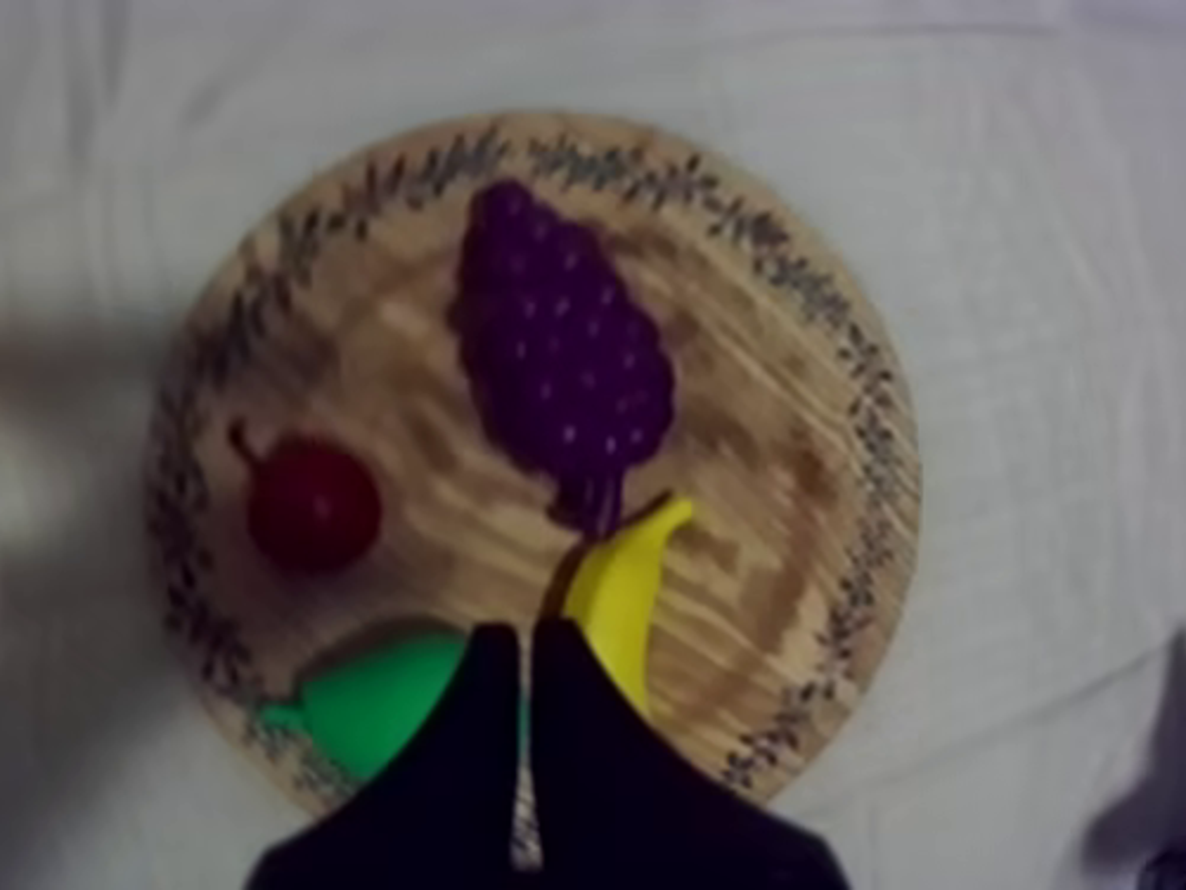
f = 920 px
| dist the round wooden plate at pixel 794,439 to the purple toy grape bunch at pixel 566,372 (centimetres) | 11.9 |
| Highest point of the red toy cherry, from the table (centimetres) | 4.3 |
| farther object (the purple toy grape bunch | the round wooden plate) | round wooden plate |
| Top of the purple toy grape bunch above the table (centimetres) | 5.2 |
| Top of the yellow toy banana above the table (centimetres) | 3.7 |
